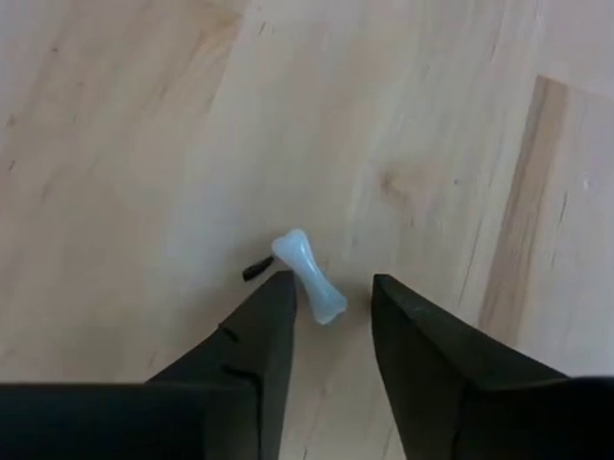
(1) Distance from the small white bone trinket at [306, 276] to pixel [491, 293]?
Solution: about 2.0 inches
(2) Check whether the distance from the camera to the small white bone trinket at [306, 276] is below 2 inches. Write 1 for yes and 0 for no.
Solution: 0
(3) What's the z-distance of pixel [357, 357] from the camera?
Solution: about 4.1 inches
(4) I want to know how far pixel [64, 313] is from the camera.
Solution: about 3.9 inches
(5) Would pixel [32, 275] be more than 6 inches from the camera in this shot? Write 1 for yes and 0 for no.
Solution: 0
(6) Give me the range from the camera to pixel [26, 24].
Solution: about 4.1 inches
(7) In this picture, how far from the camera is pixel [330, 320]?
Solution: about 4.1 inches
